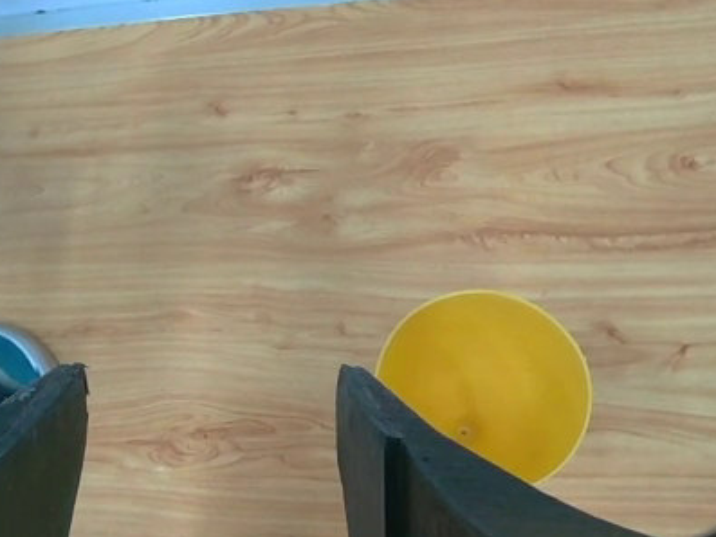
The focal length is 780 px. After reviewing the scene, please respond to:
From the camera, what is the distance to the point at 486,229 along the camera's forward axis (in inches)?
20.37

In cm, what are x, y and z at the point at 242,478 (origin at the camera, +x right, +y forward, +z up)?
(-7.2, 47.0, -12.9)

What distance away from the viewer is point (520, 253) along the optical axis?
0.510m

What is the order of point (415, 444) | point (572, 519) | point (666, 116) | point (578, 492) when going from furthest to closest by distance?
1. point (666, 116)
2. point (578, 492)
3. point (415, 444)
4. point (572, 519)

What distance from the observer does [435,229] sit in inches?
20.48

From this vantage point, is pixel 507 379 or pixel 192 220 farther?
pixel 192 220

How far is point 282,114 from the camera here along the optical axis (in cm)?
56.5

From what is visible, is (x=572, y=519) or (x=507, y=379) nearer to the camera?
(x=572, y=519)

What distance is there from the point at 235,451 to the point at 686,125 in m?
0.355

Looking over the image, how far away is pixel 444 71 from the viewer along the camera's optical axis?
0.565m

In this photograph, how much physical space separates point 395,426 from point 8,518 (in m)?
0.053

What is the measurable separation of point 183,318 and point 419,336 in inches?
8.82

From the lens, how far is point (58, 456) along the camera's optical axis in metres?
0.118

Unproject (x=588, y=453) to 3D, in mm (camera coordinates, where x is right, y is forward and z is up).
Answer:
(128, 461, -105)

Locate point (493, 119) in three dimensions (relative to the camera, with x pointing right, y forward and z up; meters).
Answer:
(0.089, 0.547, 0.100)

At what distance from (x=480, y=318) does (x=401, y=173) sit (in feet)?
0.696

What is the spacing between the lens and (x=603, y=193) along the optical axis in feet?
1.705

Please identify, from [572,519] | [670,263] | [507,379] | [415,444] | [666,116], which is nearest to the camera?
[572,519]

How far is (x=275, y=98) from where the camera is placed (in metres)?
0.571

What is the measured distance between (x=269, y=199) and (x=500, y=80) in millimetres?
179

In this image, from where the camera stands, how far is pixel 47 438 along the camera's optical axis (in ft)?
0.363

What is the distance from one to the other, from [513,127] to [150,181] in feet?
0.838

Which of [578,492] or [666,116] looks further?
[666,116]
